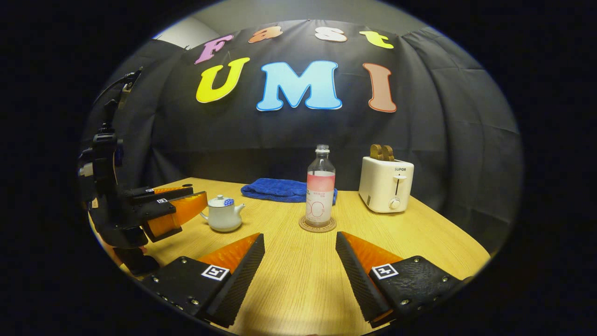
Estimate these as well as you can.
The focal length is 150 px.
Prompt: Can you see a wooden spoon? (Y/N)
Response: N

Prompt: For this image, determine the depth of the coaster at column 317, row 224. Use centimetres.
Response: 30.2

